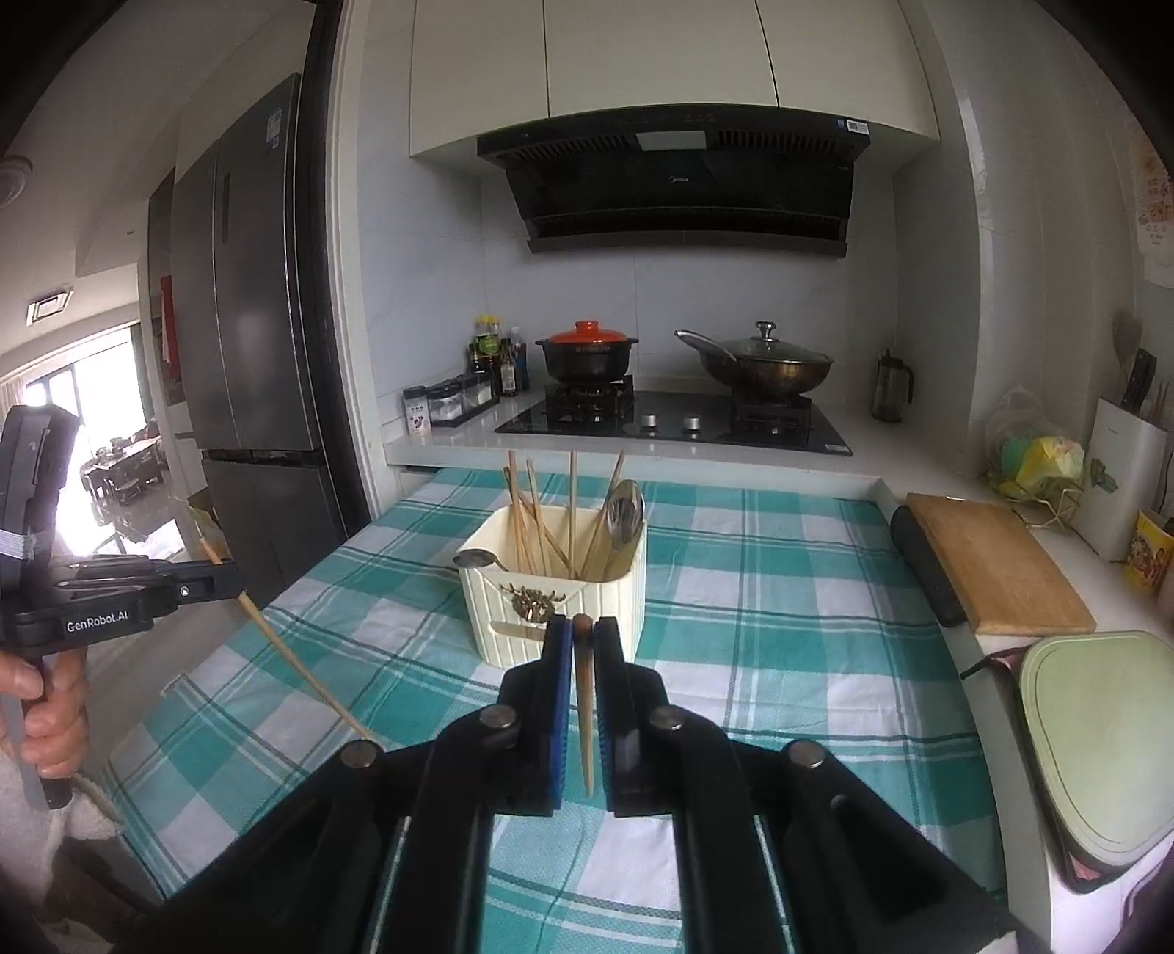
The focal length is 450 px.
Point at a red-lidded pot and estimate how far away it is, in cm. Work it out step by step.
Pixel: (585, 356)
Opposite edges: (544, 352), (629, 352)
Size in pixels = 629 - 544 = 85 px
Actual size ≈ 20.5 cm
Distance = focal length * actual size / size in pixels = 450 * 20.5 / 85 = 108.5 cm
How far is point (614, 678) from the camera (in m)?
0.09
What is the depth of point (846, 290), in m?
1.01
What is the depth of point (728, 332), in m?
1.18
